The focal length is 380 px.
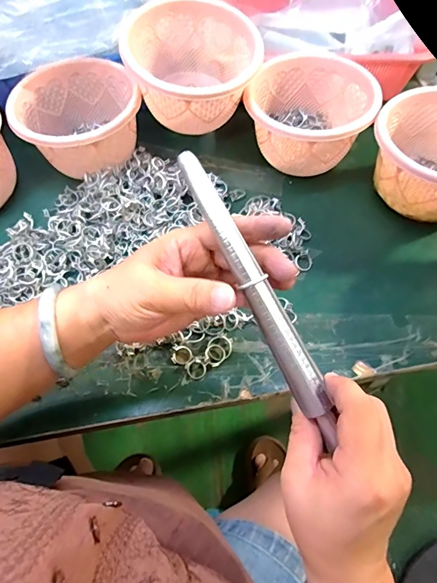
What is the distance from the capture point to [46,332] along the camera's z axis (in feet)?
0.82

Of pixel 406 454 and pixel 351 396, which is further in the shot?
pixel 406 454

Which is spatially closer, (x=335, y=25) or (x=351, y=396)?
(x=351, y=396)

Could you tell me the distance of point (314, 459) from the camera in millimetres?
239

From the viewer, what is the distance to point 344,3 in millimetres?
551

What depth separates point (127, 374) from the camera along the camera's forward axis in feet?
1.16

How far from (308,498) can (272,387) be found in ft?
0.41

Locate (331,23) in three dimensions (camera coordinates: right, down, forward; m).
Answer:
(0.171, -0.405, 0.575)

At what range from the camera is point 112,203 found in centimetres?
43.7

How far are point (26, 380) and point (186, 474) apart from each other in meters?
0.83

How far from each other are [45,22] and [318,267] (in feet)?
1.38

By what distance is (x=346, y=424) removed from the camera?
0.21 meters

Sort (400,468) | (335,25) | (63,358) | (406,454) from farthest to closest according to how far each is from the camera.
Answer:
(406,454) → (335,25) → (63,358) → (400,468)

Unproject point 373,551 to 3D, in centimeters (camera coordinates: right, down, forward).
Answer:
(8.8, 14.8, 21.6)

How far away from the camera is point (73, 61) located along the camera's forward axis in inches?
18.13

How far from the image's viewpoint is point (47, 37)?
45.2cm

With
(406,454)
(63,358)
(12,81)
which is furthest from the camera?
(406,454)

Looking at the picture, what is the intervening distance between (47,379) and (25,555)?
0.13 metres

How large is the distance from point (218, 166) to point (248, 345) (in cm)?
25.2

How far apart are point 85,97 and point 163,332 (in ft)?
1.29

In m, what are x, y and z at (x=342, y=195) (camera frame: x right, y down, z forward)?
(0.150, -0.117, 0.462)

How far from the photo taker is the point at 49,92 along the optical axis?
0.48 metres

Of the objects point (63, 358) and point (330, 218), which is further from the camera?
point (330, 218)
